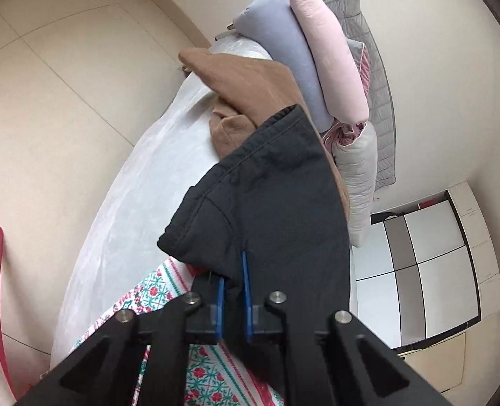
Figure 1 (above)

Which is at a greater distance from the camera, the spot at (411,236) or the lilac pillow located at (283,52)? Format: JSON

{"value": "spot at (411,236)"}

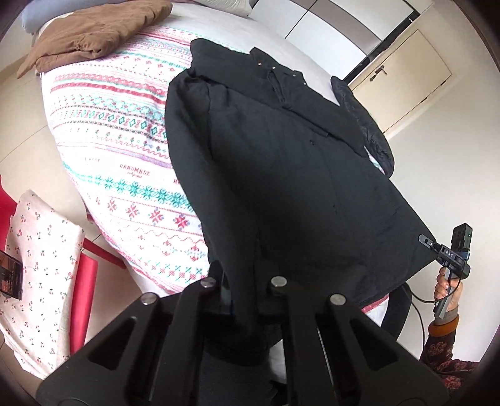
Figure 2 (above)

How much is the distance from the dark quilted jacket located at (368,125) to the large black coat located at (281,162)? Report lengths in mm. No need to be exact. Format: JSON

{"value_mm": 678}

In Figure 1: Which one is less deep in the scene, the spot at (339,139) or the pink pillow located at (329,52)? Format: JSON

{"value": "pink pillow located at (329,52)"}

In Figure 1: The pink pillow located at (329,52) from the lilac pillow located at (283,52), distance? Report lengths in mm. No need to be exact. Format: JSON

{"value_mm": 160}

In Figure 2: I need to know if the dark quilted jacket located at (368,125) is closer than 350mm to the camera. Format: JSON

{"value": false}

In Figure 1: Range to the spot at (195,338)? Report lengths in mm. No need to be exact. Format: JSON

{"value_mm": 63}

